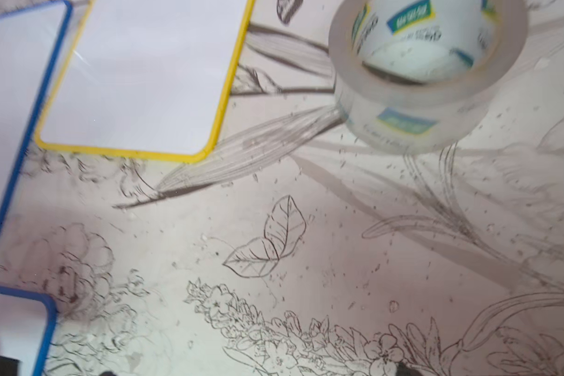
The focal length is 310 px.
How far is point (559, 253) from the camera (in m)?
0.169
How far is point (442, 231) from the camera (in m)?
0.190
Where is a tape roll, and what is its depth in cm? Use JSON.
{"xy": [431, 25], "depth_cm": 21.9}
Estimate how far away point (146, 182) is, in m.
0.271
